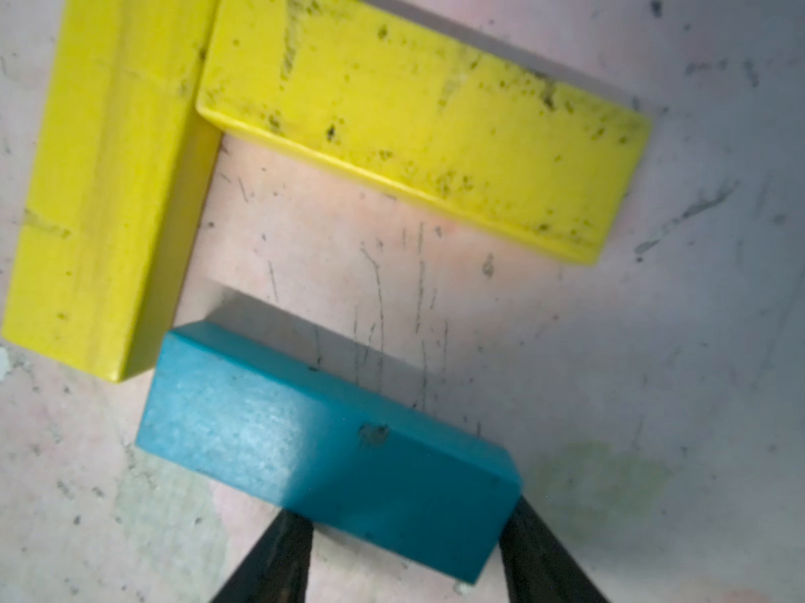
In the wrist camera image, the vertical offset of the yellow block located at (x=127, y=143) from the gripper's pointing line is 9 centimeters up.
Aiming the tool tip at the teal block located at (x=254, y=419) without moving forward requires 3 centimeters left and 3 centimeters up.
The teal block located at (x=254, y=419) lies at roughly 8 centimeters from the camera.
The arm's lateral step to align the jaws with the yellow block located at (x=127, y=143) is 6 centimeters left.
